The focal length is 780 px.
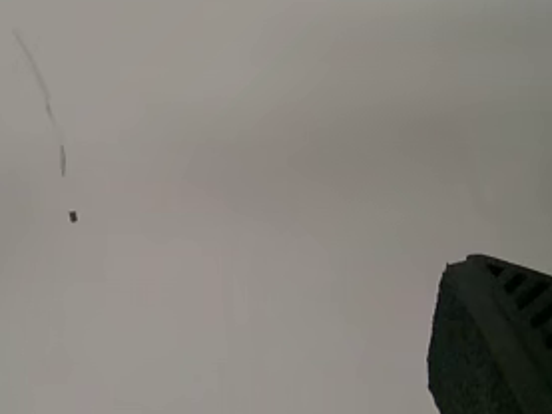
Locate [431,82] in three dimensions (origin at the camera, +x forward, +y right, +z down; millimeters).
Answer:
(492, 95, -77)

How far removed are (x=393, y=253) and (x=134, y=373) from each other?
156mm

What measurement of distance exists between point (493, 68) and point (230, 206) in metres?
0.198

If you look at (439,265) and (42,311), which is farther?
(439,265)

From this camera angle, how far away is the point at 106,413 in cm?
37.2

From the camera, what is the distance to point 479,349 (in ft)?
0.325

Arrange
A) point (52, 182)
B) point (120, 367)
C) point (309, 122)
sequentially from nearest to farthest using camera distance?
point (120, 367) < point (52, 182) < point (309, 122)

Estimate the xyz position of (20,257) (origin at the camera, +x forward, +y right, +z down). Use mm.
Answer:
(399, -134, 27)

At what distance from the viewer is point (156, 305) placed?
400mm

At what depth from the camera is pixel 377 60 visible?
0.493 meters

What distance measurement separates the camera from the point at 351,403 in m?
0.396

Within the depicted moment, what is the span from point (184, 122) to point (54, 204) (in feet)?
0.294

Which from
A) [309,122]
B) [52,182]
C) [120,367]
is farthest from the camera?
[309,122]

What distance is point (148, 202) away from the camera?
0.425 meters

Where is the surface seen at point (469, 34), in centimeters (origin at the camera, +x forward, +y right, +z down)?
(51.4, 12.3, -11.1)

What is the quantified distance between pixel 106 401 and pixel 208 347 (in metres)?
0.058

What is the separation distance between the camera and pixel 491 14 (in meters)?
0.525

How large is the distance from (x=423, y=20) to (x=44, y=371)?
0.321m

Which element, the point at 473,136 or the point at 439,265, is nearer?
the point at 439,265

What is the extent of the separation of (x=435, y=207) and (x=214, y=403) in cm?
17.0

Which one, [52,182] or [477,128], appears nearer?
[52,182]

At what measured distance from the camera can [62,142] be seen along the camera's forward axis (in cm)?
43.2

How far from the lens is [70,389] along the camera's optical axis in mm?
375
